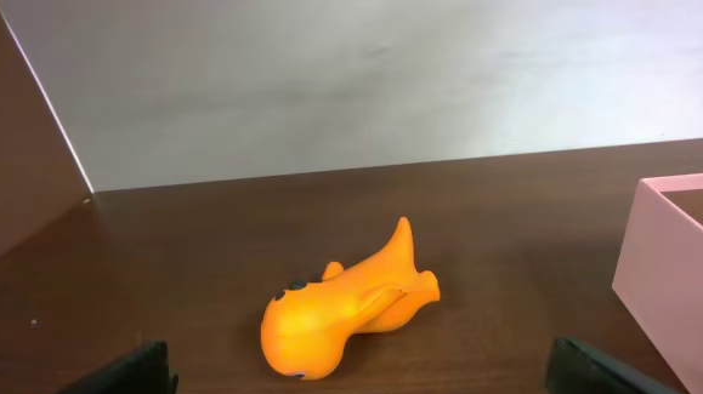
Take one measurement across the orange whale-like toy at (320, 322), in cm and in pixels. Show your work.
Real span ~ 12.6 cm
Opposite edges: (266, 356), (413, 266)
Span in pixels = sqrt((413 - 266)**2 + (356 - 266)**2) = 172 px
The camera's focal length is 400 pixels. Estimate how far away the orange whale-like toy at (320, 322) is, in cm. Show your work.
Depth = focal length * real span / span in pixels = 400 * 12.6 / 172 = 29.3 cm
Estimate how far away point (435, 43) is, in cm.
53.5
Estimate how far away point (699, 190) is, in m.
0.270
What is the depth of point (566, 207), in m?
0.455
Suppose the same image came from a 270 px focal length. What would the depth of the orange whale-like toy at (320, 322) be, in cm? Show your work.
Depth = focal length * real span / span in pixels = 270 * 12.6 / 172 = 19.8 cm
